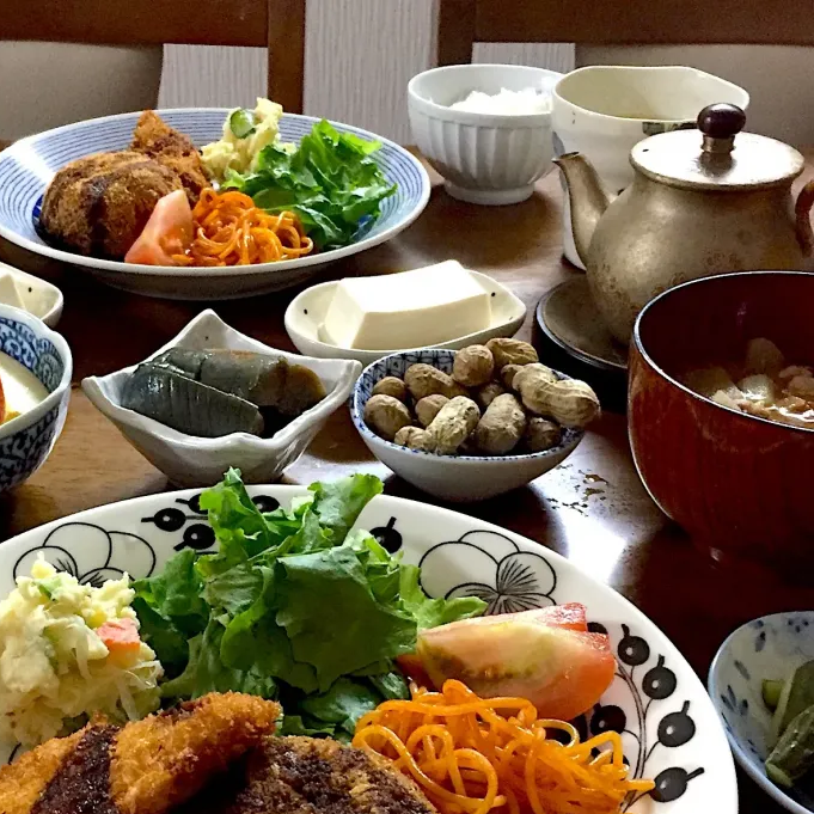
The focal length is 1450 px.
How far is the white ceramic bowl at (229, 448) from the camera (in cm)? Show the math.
Opposite edges: (80, 382), (355, 382)
True size ≈ 12.0 cm
Size in the image = 355 - 80 = 275 px
Depth = focal length × true size / size in the image = 1450 × 12.0 / 275 = 63.3 cm
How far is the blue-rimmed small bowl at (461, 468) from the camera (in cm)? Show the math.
Opposite edges: (364, 368), (539, 477)
True size ≈ 9.0 cm
Size in the image = √((539 - 364)² + (477 - 368)²) = 206 px
Depth = focal length × true size / size in the image = 1450 × 9.0 / 206 = 63.3 cm
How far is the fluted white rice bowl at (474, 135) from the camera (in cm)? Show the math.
Opposite edges: (412, 134), (553, 134)
True size ≈ 8.8 cm
Size in the image = 553 - 412 = 141 px
Depth = focal length × true size / size in the image = 1450 × 8.8 / 141 = 90.5 cm
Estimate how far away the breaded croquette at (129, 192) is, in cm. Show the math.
Opposite edges: (55, 245), (185, 135)
True size ≈ 9.8 cm
Size in the image = √((185 - 55)² + (245 - 135)²) = 170 px
Depth = focal length × true size / size in the image = 1450 × 9.8 / 170 = 83.6 cm
